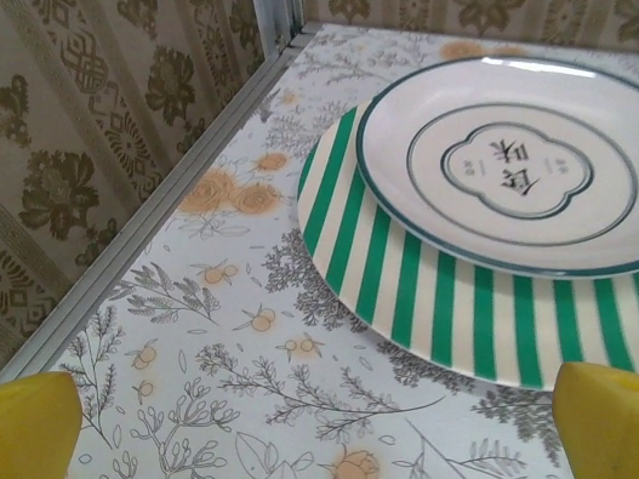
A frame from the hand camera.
Input: Estimate how far the cream ringed plate located at x=532, y=167 sits to the left or right of the gripper tips.
Output: 140 mm to the right, more or less.
Input: Exercise: find the lateral displacement from the fingertips to the green-white striped plate located at x=500, y=326.
Output: Approximately 94 mm to the right.
Input: Approach-axis distance from fingertips to the green-white striped plate located at x=500, y=326, please.
Output: 115 mm or so.
Input: how far till the fingertips are even with the cream ringed plate located at x=532, y=167
Output: Close to 208 mm.
